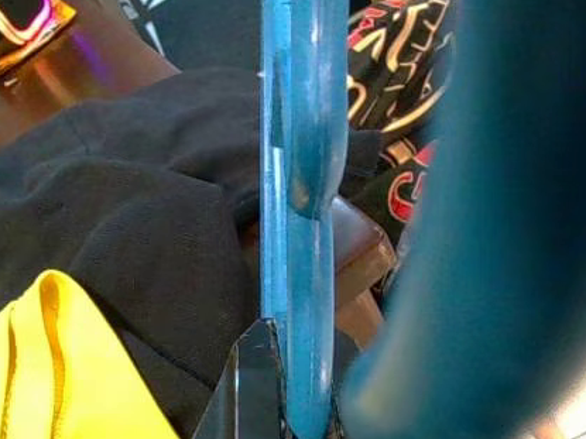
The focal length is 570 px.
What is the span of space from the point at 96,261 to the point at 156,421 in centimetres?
6.9

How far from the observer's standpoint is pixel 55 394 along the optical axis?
0.598 feet

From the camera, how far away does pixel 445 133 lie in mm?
64

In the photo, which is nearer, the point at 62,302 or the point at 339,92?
the point at 339,92

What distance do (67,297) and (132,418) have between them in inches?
2.17

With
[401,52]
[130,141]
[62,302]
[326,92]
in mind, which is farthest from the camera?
[401,52]

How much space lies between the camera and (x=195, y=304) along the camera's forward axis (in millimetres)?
204

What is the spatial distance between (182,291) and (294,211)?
14.5 centimetres

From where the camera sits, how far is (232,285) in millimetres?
206

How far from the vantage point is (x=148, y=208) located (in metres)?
0.226

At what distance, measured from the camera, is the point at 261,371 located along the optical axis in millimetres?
83

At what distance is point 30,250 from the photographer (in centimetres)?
24.2

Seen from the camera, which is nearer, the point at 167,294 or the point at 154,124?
the point at 167,294

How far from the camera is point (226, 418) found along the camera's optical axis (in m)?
0.077

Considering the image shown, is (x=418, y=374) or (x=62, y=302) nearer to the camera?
(x=418, y=374)

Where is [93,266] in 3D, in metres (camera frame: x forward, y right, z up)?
(0.218, -0.075, -0.017)

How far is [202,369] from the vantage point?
0.632 ft

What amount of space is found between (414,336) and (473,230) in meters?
0.016

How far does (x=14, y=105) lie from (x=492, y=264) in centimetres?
58.8

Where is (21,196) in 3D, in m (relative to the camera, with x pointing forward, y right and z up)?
(0.257, -0.121, 0.011)

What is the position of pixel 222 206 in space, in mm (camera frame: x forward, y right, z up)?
(223, -26, 5)

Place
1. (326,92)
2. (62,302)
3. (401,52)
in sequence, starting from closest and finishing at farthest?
(326,92), (62,302), (401,52)
